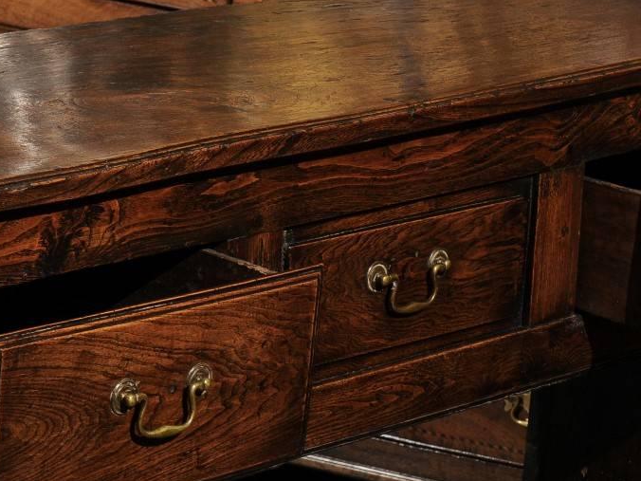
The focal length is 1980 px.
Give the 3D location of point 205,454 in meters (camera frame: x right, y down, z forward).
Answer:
(-0.11, 0.20, 1.83)

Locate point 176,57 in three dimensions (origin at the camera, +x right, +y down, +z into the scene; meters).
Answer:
(-0.16, -0.20, 2.18)

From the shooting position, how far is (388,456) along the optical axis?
3380mm

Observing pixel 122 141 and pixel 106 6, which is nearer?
pixel 122 141

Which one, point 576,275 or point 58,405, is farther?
point 576,275

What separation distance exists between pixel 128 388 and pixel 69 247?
15cm

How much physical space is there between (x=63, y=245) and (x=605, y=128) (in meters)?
0.82

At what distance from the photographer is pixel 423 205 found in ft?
7.09

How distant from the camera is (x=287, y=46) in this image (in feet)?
7.49

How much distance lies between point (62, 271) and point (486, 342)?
0.65m

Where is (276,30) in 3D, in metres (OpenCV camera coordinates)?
(-0.05, -0.25, 2.36)

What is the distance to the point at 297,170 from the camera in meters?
1.98

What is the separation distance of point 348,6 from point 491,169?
1.31 feet

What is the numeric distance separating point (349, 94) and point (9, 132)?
0.40 metres

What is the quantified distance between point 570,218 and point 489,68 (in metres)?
0.22

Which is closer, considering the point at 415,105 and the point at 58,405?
the point at 58,405

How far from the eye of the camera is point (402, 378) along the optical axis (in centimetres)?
216

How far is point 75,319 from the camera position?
170 centimetres

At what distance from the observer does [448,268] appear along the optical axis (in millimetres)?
2191

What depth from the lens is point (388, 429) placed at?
7.12ft

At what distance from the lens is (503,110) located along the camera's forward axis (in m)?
2.17

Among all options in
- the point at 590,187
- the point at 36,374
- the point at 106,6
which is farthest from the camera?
the point at 106,6

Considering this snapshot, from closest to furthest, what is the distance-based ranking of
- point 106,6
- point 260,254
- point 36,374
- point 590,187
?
point 36,374, point 260,254, point 590,187, point 106,6
